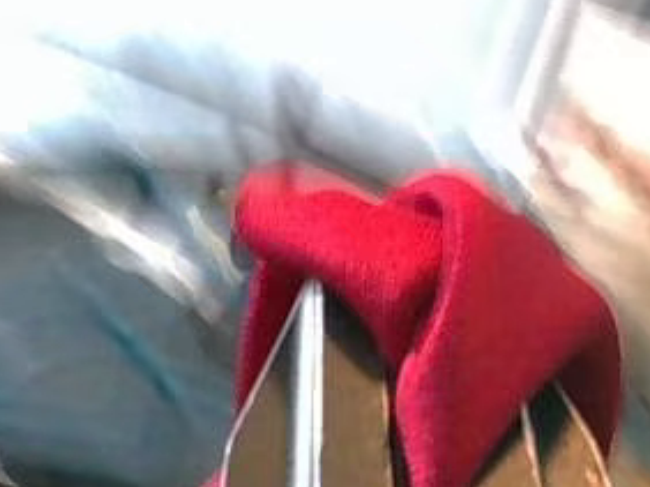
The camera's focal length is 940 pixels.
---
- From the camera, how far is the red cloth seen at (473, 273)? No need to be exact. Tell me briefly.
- Looks like 3 inches.
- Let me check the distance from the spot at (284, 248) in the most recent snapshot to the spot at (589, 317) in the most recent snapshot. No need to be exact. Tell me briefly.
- Around 1 inch, point to point.
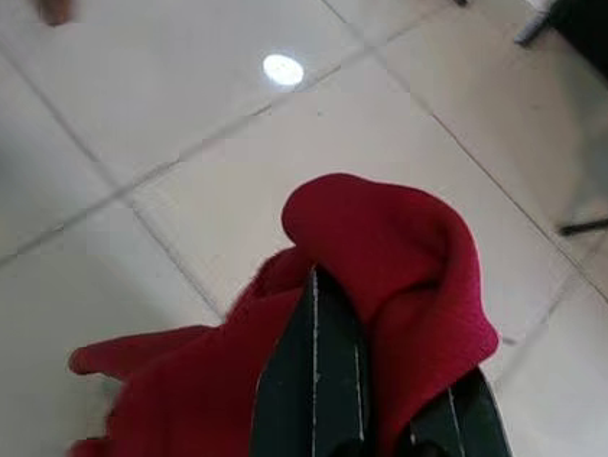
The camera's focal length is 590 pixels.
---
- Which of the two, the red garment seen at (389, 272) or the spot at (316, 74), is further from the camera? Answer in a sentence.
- The spot at (316, 74) is deeper.
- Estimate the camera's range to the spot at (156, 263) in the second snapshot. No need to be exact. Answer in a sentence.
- The spot at (156, 263) in the second snapshot sits about 32 inches away.
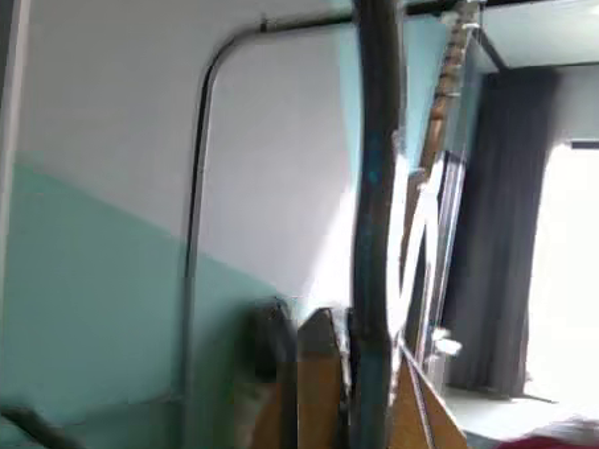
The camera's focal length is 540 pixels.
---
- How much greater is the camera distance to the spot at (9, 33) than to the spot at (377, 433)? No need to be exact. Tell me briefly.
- 31 inches.
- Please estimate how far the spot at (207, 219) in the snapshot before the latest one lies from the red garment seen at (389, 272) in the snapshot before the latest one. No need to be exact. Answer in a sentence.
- The distance is about 32 inches.
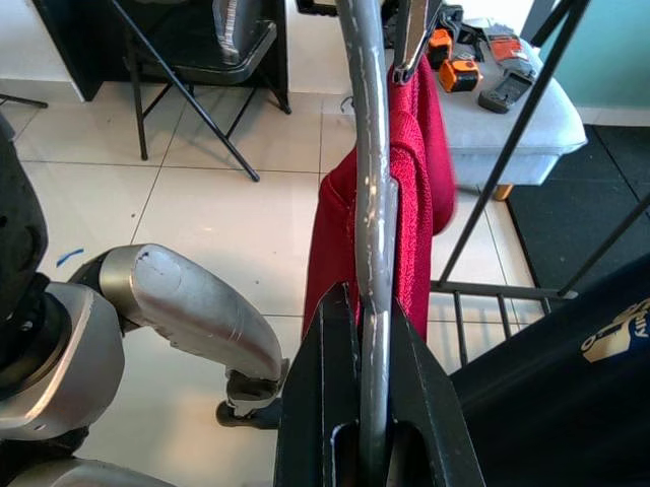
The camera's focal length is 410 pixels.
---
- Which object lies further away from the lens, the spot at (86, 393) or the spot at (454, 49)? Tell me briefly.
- Farther: the spot at (454, 49)
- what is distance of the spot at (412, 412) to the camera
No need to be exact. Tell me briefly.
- Estimated at 3 inches.
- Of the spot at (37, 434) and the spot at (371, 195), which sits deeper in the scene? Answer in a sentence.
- The spot at (37, 434) is the more distant one.
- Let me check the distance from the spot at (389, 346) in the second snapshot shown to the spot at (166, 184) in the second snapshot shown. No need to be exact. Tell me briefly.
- About 33 inches.
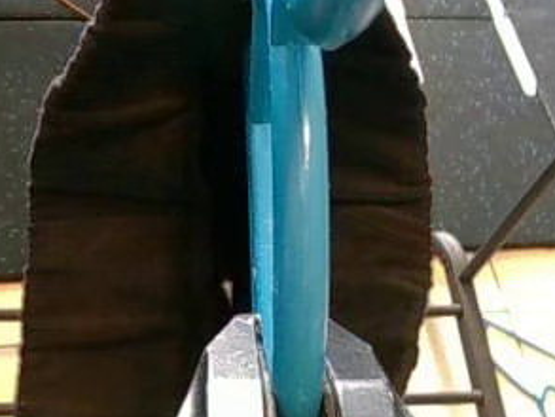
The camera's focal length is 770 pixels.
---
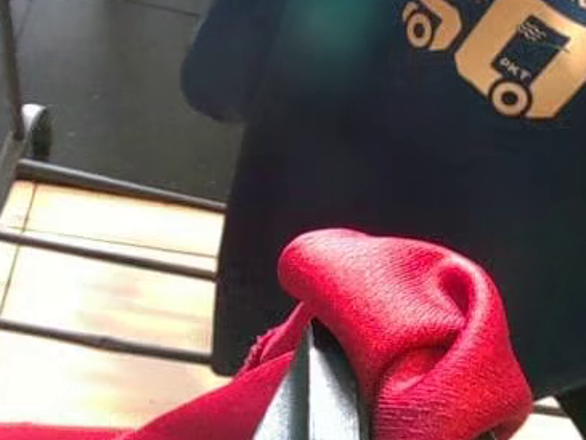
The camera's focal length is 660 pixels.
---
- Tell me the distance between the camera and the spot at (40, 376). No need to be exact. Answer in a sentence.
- That's 31 inches.
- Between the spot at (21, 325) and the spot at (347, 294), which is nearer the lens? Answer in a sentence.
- The spot at (347, 294) is the nearer one.
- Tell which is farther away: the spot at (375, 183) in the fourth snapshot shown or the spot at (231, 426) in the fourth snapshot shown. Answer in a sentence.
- It would be the spot at (231, 426) in the fourth snapshot shown.
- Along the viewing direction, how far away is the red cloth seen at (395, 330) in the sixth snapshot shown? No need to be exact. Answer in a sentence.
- It's about 3 inches away.
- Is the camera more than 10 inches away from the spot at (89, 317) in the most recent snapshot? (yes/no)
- Yes.
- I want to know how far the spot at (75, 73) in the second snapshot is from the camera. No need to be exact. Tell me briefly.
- Approximately 35 inches.
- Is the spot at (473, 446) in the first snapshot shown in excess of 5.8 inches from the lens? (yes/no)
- No.
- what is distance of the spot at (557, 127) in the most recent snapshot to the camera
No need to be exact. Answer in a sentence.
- The camera is 13 inches from the spot at (557, 127) in the most recent snapshot.
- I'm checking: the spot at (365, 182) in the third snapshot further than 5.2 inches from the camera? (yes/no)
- No.
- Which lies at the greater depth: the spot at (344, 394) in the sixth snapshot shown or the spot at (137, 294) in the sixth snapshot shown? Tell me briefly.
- The spot at (137, 294) in the sixth snapshot shown.
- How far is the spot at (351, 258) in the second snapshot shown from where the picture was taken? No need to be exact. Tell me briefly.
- Looks like 3 inches.
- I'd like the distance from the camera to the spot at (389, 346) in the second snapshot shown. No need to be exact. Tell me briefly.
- 3 inches, roughly.
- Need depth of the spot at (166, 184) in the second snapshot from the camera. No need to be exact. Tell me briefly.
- 35 inches.
